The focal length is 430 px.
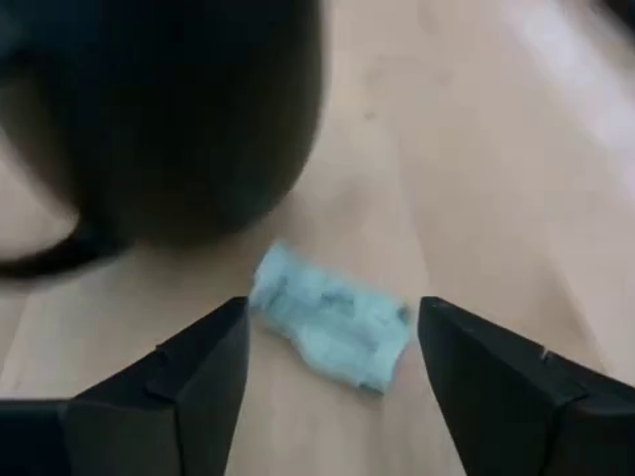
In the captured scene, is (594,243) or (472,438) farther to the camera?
(594,243)

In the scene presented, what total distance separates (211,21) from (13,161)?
144 mm

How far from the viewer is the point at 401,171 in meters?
0.185

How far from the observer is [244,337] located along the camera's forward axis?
9.3cm

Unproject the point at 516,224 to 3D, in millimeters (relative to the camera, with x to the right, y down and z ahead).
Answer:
(77, -5, 170)

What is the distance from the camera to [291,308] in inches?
5.44

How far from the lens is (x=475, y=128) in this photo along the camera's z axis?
205 mm

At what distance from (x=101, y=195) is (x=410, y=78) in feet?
0.578

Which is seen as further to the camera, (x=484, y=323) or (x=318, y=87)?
(x=318, y=87)

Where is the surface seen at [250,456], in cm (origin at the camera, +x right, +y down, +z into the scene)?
(-1.8, 5.9, 11.4)

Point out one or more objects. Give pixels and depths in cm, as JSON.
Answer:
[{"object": "mug", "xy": [171, 119], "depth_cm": 9.1}]

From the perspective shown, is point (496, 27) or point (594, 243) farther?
point (496, 27)

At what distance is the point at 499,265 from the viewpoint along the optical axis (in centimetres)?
15.8

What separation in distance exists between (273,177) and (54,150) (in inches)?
2.21

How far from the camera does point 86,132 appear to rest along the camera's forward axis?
8.8 centimetres

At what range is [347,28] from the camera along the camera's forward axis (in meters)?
0.255

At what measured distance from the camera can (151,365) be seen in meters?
0.066

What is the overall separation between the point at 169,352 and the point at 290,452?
0.201 feet
